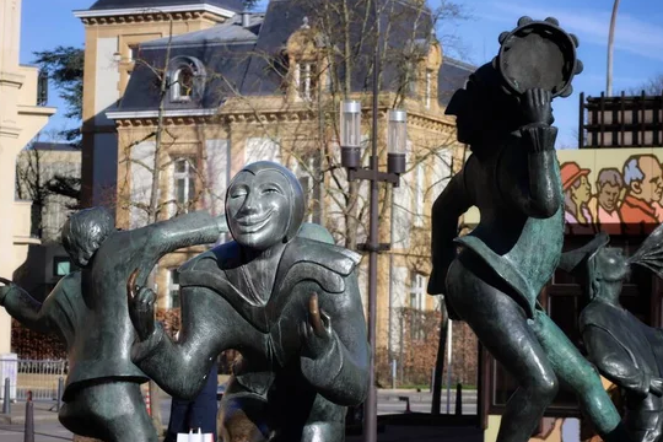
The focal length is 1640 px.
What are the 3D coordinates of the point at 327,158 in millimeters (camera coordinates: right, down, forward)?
(-102, -1473, 38944)

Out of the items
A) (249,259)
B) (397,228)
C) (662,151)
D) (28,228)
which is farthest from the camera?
(397,228)

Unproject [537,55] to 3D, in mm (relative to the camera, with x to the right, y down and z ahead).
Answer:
(834, -669, 6648)

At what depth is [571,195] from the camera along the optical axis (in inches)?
724

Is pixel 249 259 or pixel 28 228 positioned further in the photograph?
pixel 28 228

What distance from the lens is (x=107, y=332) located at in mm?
7438

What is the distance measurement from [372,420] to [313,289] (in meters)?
10.4

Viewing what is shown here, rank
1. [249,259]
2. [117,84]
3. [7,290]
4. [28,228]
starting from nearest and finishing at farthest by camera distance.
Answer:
[249,259]
[7,290]
[28,228]
[117,84]

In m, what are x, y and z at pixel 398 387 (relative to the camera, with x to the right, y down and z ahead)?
(1.86, 4.63, 45.61)

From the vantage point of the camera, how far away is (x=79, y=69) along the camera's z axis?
62676 mm

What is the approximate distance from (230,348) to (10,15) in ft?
96.5

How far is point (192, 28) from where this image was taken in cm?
5659

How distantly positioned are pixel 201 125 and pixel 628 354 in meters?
40.9

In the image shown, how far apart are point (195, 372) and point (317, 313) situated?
0.85m

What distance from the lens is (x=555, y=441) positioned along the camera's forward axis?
61.4 feet

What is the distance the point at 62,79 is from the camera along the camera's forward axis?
208ft

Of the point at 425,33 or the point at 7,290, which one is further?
the point at 425,33

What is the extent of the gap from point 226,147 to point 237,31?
507 centimetres

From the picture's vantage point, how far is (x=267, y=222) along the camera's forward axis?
19.3 feet

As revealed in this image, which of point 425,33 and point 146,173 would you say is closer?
point 425,33

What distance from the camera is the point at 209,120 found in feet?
160

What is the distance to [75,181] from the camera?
61.6m

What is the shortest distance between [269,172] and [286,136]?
126 feet
